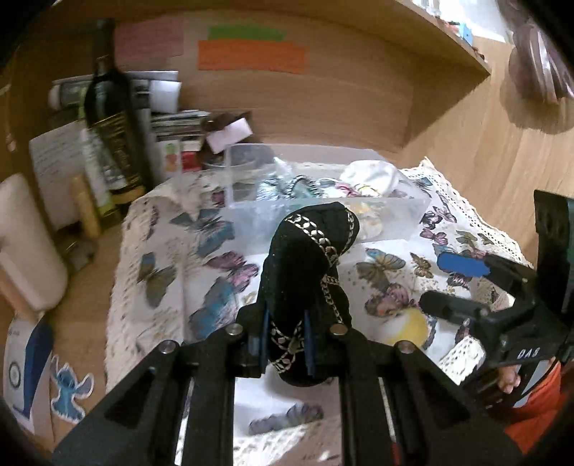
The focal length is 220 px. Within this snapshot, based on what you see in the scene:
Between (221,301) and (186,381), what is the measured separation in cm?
12.8

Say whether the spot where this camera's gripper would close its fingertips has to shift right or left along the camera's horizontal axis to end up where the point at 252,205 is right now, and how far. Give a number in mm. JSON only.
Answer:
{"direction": "left", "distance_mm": 30}

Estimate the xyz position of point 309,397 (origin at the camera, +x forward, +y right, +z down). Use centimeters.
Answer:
(12.8, 1.7, 12.2)

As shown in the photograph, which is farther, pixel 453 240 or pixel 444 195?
pixel 444 195

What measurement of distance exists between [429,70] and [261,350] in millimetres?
646

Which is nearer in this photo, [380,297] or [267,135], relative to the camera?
[380,297]

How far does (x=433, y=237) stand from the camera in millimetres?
311

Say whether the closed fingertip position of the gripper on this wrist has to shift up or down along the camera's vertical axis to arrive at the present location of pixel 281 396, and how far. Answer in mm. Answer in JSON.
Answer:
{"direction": "down", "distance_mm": 85}

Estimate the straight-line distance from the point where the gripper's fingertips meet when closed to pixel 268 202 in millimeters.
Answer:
93

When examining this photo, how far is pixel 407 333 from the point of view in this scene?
13.8 centimetres

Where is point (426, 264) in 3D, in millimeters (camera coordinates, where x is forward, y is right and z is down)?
(260, 195, 45)

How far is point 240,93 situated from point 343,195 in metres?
0.276

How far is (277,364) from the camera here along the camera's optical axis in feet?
0.292

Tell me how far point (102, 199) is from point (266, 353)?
316mm

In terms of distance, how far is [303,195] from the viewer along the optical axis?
26.1 cm

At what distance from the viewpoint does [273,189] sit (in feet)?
0.831

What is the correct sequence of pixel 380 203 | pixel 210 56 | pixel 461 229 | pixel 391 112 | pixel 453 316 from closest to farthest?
pixel 453 316
pixel 380 203
pixel 210 56
pixel 461 229
pixel 391 112

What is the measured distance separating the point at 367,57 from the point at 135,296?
58.4 cm

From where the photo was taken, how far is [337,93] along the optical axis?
39.8cm

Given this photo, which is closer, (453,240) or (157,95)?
(157,95)

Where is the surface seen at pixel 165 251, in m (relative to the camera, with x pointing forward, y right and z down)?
(0.225, -0.139, 0.023)

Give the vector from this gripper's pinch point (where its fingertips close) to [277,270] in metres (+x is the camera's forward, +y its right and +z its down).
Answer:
(-0.036, -0.004, -0.018)

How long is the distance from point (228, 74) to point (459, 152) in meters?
0.507

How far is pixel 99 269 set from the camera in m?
0.199

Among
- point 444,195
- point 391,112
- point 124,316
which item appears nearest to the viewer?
point 124,316

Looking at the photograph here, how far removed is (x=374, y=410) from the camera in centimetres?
4.0

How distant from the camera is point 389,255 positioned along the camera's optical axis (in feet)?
0.877
